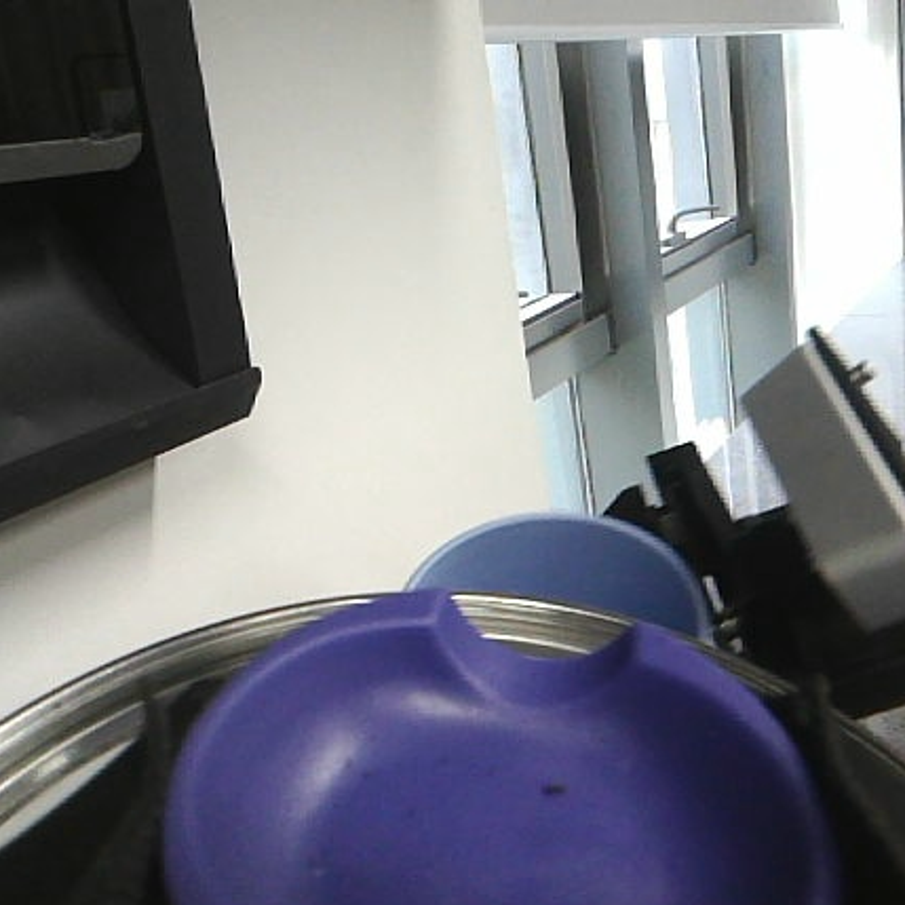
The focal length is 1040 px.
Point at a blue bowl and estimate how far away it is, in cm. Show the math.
Pixel: (425, 817)
Endpoints: (169, 802), (817, 802)
Span in the image = 817 − 169 = 648 px
Real span ≈ 5.3 cm
Distance from the camera = focal length × real span / span in the image = 1040 × 5.3 / 648 = 8.5 cm
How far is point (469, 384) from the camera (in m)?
0.77
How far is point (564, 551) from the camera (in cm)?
33.9
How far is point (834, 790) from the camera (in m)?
0.09
